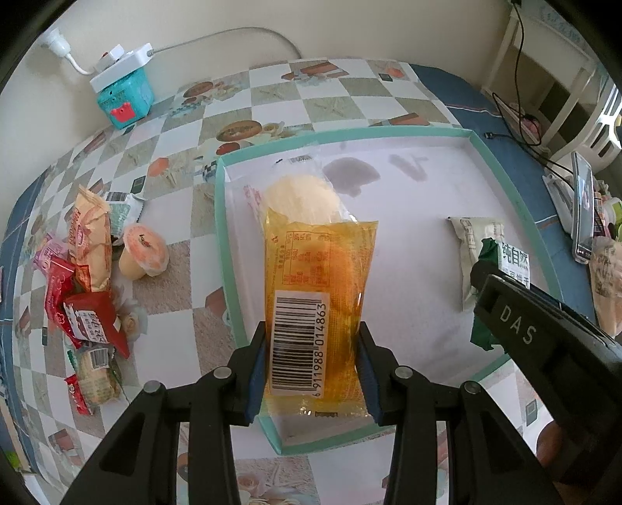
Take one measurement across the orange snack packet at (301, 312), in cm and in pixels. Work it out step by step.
Actual span: about 4.2 cm
Endpoints: (265, 310), (360, 316)
Span in the image = sqrt((360 - 265)^2 + (316 - 310)^2) = 95 px
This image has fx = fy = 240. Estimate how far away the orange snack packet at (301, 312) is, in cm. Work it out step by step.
Distance = focal length * actual span / span in the image = 240 * 4.2 / 95 = 10.6 cm
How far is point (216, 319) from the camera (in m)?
0.167
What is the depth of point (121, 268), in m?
0.155
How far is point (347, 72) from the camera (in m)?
0.283
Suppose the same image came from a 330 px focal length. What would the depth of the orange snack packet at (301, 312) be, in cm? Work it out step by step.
Distance = focal length * actual span / span in the image = 330 * 4.2 / 95 = 14.6 cm
